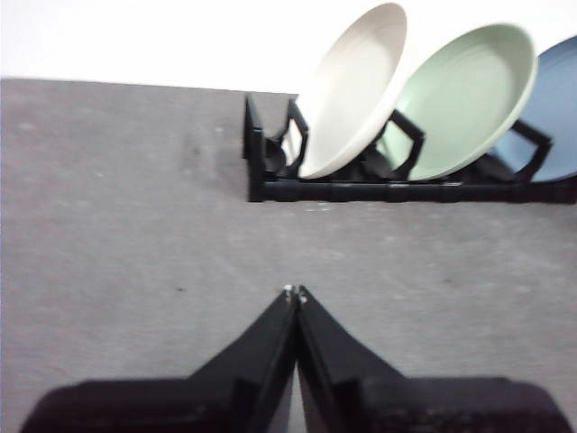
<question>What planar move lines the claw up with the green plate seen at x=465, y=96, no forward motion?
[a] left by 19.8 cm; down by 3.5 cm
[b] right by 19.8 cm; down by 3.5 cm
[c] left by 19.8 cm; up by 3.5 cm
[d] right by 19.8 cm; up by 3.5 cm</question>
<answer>[d]</answer>
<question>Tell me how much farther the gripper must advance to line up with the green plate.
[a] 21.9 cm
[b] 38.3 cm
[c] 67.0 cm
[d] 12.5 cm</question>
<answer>[b]</answer>
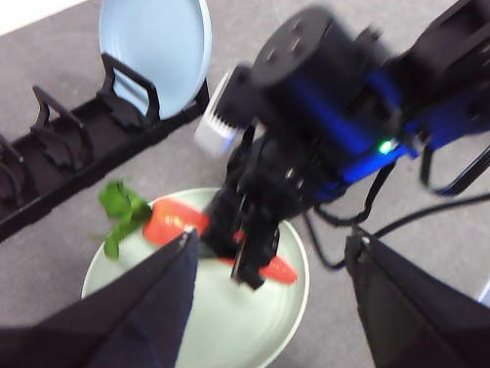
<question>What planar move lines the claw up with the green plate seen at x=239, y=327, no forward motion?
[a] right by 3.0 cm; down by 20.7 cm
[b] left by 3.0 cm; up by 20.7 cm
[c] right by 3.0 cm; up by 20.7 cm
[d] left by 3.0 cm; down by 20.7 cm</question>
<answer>[d]</answer>
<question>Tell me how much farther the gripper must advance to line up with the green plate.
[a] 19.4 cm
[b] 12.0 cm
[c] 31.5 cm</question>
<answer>[a]</answer>
